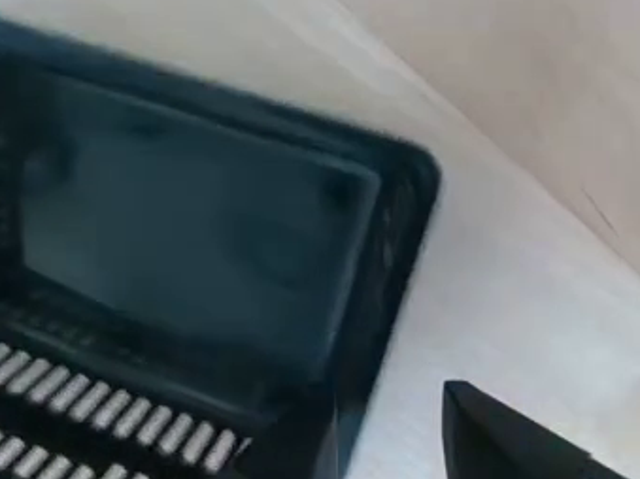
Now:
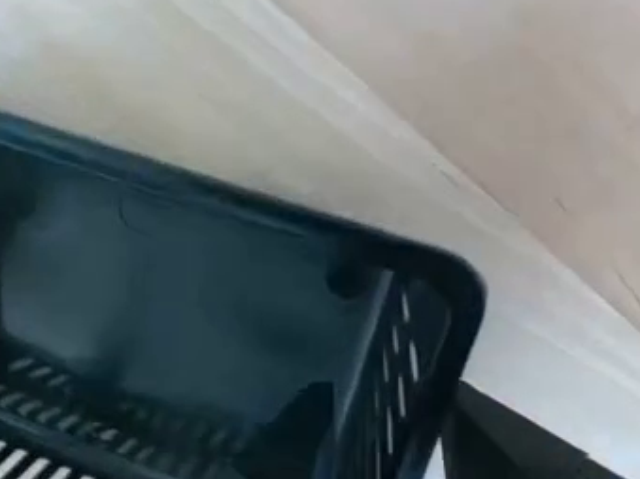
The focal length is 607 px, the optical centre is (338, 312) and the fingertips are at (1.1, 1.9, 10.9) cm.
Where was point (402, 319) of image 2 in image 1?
[384, 227]
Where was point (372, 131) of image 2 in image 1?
[357, 55]
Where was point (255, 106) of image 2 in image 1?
[254, 32]
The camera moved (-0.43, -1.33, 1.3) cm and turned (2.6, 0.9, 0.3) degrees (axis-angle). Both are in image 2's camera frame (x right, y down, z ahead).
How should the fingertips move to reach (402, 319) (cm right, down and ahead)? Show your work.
Same point in image 1: (384, 227)
Lens distortion: small
With the camera's turn undone = (384, 227) rotated by (-2.6, -0.9, -0.3) degrees = (374, 255)
Disparity in y = 255 - 319 = -64 px
Pixels from centre = 255 - 312 = -57 px
Depth = (focal length × move down - pixels from centre × move ahead) / disparity = (607 × (-1.33) - (-57) × 1.3) / (-64) = (-807.31 - (-74.1)) / (-64) = -733.21 / (-64) = 11.5 cm
Right of the camera = (x - centre x) × depth / focal length = (402 - 338) × 11.5 / 607 = 1.2 cm
Down from the camera = (y - centre y) × depth / focal length = (319 - 312) × 11.5 / 607 = 0.1 cm
Offset = (right, down, depth) - fingertips = (1.2, 0.1, 11.5) - (1.1, 1.9, 10.9) = (0.1, -1.8, 0.6) cm
Between the fingers? maybe
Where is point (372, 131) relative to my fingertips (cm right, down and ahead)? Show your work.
Same point in image 1: (357, 55)
Lens distortion: small
With the camera's turn undone = (357, 55) rotated by (-2.6, -0.9, -0.3) degrees = (346, 87)
Disparity in y = 87 - 131 = -44 px
Pixels from centre = 87 - 312 = -225 px
Depth = (focal length × move down - pixels from centre × move ahead) / disparity = (607 × (-1.33) - (-225) × 1.3) / (-44) = (-807.31 - (-292.5)) / (-44) = -514.81 / (-44) = 11.7 cm
Right of the camera = (x - centre x) × depth / focal length = (372 - 338) × 11.7 / 607 = 0.7 cm
Down from the camera = (y - centre y) × depth / focal length = (131 - 312) × 11.7 / 607 = -3.5 cm
Offset = (right, down, depth) - fingertips = (0.7, -3.5, 11.7) - (1.1, 1.9, 10.9) = (-0.4, -5.4, 0.8) cm
Between the fingers? no
